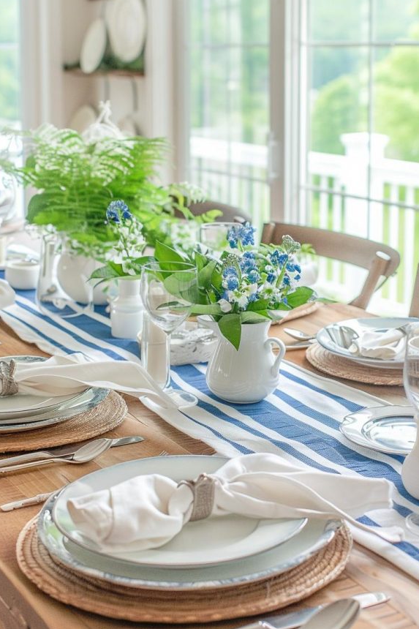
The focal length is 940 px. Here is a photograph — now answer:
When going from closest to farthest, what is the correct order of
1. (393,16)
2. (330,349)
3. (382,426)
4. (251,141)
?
1. (382,426)
2. (330,349)
3. (393,16)
4. (251,141)

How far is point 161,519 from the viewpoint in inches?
33.9

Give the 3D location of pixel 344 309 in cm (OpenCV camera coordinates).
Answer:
(28, -1, 192)

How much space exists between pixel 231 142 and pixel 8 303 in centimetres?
243

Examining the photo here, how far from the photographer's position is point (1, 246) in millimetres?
2322

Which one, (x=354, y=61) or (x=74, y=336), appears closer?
(x=74, y=336)

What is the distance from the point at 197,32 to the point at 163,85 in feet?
0.94

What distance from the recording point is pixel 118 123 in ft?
14.8

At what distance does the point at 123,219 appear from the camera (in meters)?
1.58

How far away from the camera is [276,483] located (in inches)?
36.3

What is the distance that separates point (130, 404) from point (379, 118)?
299 centimetres

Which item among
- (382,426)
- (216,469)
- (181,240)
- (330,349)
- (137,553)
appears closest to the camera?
(137,553)

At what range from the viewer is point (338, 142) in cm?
364

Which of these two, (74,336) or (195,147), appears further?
(195,147)

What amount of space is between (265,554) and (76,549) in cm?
17

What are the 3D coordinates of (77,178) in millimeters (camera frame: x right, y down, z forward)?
(-261, -271, 1857)

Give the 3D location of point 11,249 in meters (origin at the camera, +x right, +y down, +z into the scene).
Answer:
(-0.52, -0.17, 2.48)

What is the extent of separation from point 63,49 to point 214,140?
100 centimetres

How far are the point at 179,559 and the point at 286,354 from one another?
776 mm

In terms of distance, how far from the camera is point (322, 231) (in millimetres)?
2375

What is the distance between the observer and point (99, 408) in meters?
1.31

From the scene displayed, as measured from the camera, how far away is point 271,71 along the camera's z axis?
12.1 feet

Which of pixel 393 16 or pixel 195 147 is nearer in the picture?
pixel 393 16
